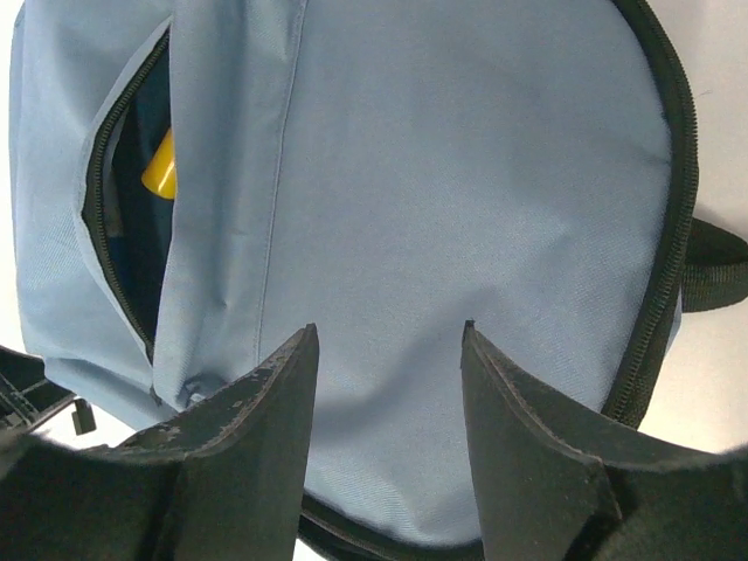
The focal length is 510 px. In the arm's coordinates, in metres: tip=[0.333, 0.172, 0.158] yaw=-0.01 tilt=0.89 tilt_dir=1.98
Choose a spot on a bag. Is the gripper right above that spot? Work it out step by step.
Bag: pixel (436, 149)
Spot straight below the gripper: (461, 307)
Offset right in the picture ≈ -0.013 m
Offset up in the picture ≈ 0.065 m
Picture right, in the arm's axes = (cos(yaw), sin(yaw)) = (cos(-0.01), sin(-0.01)) = (1.000, -0.010)
Picture up, in the arm's axes = (-sin(yaw), cos(yaw)) = (0.010, 1.000)
Move = offset right × picture right + offset up × picture up = -0.013 × (1.000, -0.010) + 0.065 × (0.010, 1.000) = (-0.012, 0.065) m
New position = tip + move = (0.333, 0.172) + (-0.012, 0.065) = (0.321, 0.237) m
Length of the move = √((-0.012)² + 0.065²) = 0.066 m
Lined up (within 0.02 m)? 0.066 ≥ 0.02, so no
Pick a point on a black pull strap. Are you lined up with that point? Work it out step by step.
Black pull strap: pixel (726, 271)
Spot straight below the gripper: (461, 307)
Offset right in the picture ≈ 0.101 m
Offset up in the picture ≈ 0.013 m
Picture right, in the arm's axes = (cos(yaw), sin(yaw)) = (cos(-0.01), sin(-0.01)) = (1.000, -0.010)
Picture up, in the arm's axes = (-sin(yaw), cos(yaw)) = (0.010, 1.000)
Move = offset right × picture right + offset up × picture up = 0.101 × (1.000, -0.010) + 0.013 × (0.010, 1.000) = (0.101, 0.012) m
New position = tip + move = (0.333, 0.172) + (0.101, 0.012) = (0.434, 0.184) m
Length of the move = √(0.101² + 0.012²) = 0.102 m
Lined up (within 0.02 m)? 0.102 ≥ 0.02, so no
